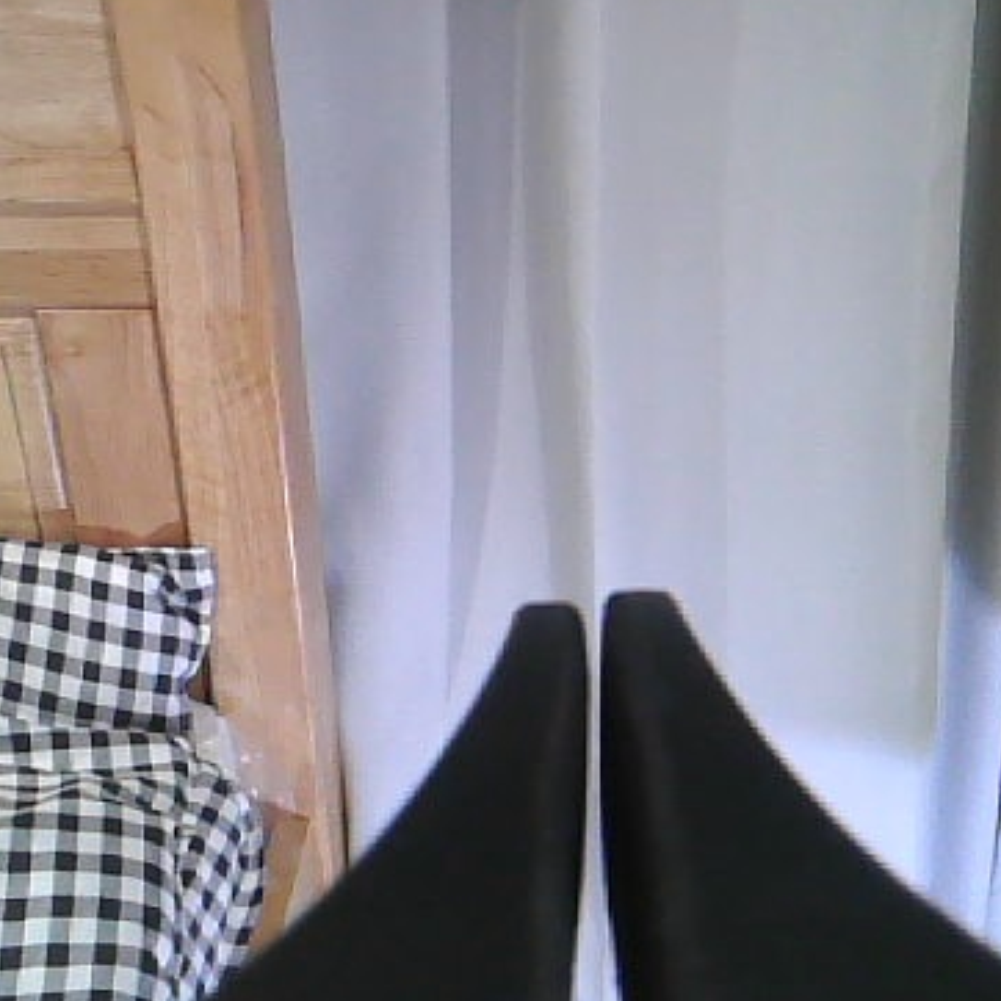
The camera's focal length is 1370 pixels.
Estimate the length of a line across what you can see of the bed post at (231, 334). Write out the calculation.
Actual size ≈ 7.3 cm
Edges: (162, 342), (297, 327)
Apparent size = √((297 - 162)² + (342 - 327)²) = 136 px
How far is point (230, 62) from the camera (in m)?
0.67
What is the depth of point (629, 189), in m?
0.78
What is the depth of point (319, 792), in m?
0.86
